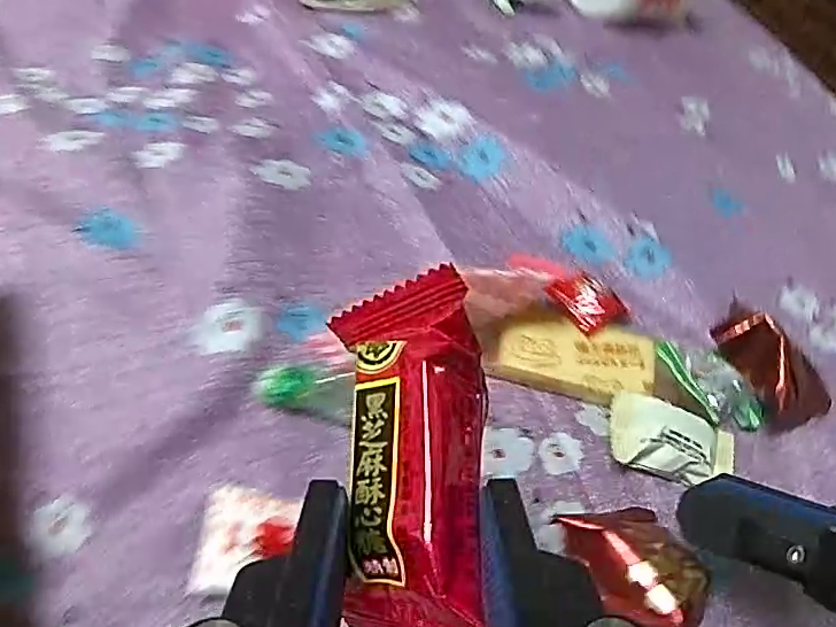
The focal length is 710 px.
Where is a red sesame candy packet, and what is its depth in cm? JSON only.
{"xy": [415, 464], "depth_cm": 12.0}
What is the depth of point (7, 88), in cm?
33.2
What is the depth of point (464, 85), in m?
0.423
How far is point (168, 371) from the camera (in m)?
0.239
